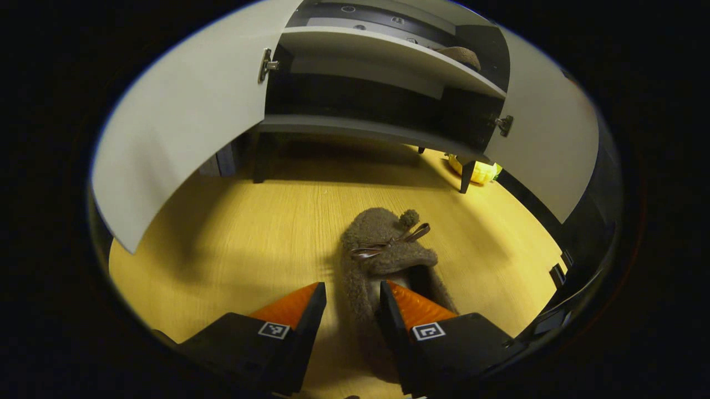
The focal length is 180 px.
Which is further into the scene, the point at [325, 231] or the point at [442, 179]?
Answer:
point at [442, 179]
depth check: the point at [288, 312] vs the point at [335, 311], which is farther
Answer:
point at [335, 311]
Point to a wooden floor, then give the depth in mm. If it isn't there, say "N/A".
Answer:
[249, 232], 195 mm
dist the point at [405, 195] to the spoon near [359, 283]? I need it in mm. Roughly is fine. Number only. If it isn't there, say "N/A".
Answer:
N/A
